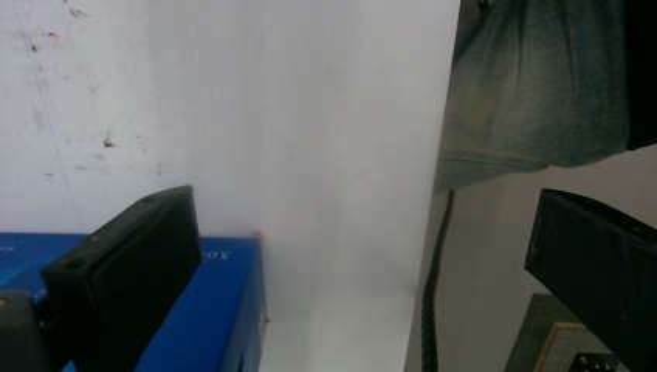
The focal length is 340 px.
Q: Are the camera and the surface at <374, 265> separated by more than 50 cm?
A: no
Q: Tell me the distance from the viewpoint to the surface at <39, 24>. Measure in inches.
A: 8.9 in
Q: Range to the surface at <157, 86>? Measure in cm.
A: 24.1 cm
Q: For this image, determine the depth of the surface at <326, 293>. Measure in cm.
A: 31.3 cm
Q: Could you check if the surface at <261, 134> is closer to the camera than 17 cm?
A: no
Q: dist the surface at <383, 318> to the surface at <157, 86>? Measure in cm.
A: 28.0 cm
